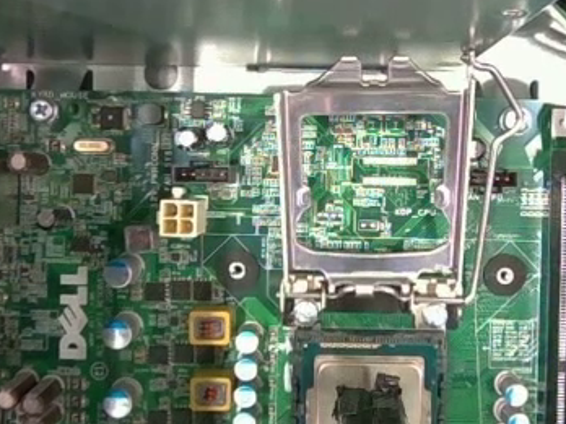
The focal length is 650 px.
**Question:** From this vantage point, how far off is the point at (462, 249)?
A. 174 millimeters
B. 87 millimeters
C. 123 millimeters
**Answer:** A

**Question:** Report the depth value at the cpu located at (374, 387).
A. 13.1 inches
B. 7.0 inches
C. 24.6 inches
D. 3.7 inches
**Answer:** B

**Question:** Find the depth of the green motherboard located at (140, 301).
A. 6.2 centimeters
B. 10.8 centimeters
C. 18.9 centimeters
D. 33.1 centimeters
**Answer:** C

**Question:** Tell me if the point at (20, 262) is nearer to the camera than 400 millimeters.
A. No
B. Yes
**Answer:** B

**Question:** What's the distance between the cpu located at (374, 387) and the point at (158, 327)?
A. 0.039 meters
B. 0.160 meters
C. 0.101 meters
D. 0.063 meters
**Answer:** D

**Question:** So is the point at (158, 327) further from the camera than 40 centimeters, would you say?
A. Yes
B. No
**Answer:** B

